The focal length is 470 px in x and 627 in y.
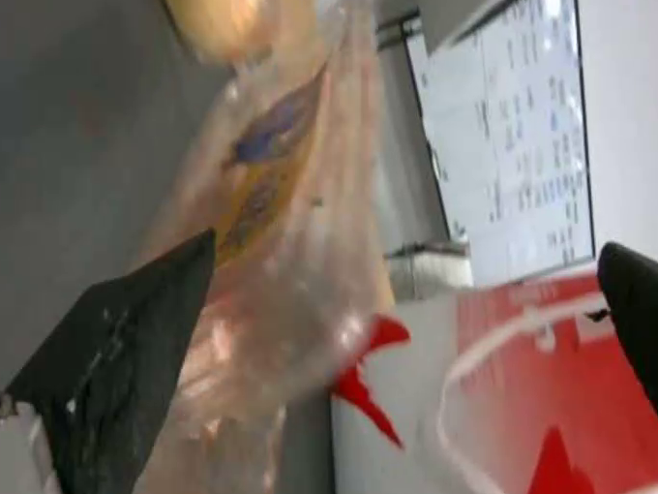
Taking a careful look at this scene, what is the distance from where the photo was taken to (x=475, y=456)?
12.31 inches

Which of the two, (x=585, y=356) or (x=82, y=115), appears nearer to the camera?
(x=82, y=115)

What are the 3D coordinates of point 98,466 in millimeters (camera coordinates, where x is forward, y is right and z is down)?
(78, -37, 26)

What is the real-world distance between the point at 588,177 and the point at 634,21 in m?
0.751

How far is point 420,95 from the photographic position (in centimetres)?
296.6

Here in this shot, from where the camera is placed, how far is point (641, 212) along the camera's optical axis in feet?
8.914

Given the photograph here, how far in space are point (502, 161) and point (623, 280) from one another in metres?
3.114

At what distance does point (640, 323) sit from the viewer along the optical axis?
0.099m

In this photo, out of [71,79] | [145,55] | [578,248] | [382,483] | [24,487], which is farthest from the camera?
[578,248]

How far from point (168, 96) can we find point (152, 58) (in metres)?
0.017

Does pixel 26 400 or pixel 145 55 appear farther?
pixel 145 55

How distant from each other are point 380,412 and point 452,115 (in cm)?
284.8

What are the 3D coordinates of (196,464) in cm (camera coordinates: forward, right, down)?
(23.6, -6.4, 8.0)

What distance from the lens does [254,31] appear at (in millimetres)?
313

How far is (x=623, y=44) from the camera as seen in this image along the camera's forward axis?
2342 millimetres

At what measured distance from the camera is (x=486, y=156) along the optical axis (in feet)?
10.388

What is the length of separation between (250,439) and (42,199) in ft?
0.403

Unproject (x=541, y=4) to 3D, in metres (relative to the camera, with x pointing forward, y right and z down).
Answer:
(2.465, 1.148, -0.985)

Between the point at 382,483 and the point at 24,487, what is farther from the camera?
the point at 382,483

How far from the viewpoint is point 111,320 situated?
86 millimetres

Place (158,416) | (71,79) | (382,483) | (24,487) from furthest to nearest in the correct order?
(382,483)
(71,79)
(158,416)
(24,487)

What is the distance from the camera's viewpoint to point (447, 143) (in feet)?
10.240

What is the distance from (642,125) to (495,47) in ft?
2.877
